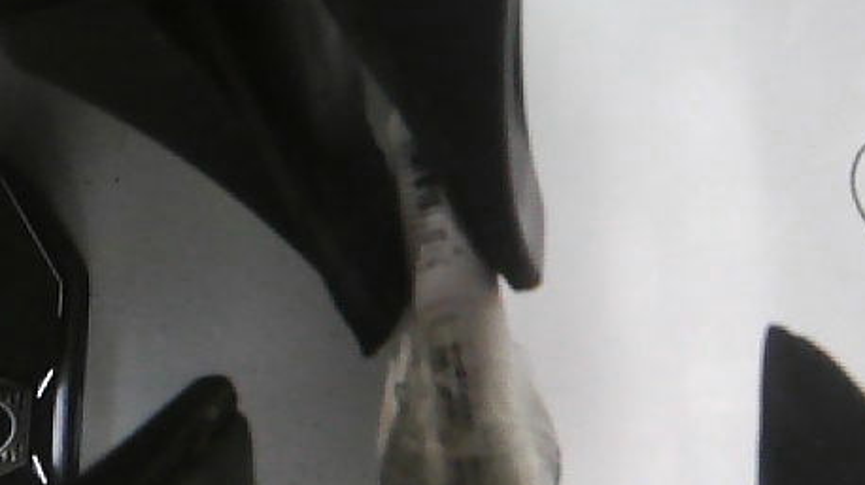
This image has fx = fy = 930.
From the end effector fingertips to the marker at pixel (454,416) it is 17 millimetres.
